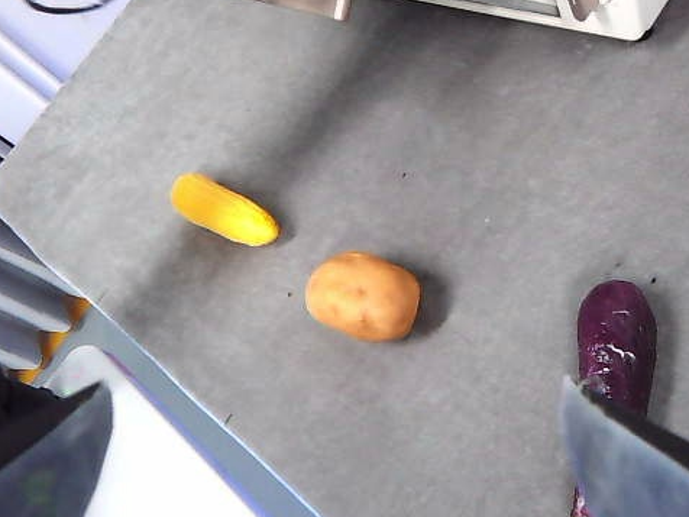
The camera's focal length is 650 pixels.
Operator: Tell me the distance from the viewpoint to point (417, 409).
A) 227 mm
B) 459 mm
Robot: B) 459 mm
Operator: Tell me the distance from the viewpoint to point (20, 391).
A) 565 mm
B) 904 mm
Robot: A) 565 mm
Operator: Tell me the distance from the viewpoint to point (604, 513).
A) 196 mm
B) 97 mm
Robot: B) 97 mm
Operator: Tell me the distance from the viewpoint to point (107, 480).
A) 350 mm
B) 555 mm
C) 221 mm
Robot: B) 555 mm
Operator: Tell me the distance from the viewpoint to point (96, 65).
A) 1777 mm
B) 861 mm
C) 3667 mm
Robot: B) 861 mm
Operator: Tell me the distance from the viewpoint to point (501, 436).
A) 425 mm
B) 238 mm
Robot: A) 425 mm
